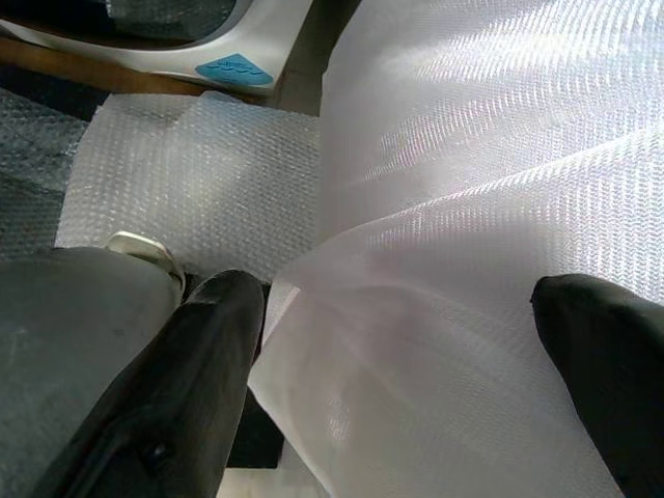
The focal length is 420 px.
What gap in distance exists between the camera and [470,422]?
0.368 ft

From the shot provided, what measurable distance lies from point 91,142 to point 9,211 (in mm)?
124

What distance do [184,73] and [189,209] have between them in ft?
0.69

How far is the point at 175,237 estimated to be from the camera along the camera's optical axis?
0.46 metres

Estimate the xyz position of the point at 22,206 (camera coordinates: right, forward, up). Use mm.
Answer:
(-366, 492, 45)

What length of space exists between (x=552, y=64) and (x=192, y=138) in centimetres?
47.5

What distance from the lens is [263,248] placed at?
0.49 m

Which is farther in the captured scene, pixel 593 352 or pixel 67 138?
pixel 67 138

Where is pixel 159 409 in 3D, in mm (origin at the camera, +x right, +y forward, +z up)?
(-24, 58, -23)

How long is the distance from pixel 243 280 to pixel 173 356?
3.1cm

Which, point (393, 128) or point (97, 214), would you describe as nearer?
point (393, 128)

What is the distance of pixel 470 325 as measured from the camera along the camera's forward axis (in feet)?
0.38

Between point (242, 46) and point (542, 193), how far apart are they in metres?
0.45

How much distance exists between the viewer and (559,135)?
110 mm

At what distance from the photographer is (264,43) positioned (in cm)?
46.4

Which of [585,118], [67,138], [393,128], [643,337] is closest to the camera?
[643,337]

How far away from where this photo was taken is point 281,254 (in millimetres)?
495

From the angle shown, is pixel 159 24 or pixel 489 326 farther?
pixel 159 24

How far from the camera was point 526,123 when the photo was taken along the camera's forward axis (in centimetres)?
11.8

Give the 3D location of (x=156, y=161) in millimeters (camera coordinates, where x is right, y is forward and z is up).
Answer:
(-209, 494, 99)

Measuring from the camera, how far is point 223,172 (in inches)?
20.24

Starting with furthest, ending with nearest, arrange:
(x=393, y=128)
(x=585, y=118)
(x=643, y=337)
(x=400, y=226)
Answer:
(x=393, y=128), (x=400, y=226), (x=585, y=118), (x=643, y=337)

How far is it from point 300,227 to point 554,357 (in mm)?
434
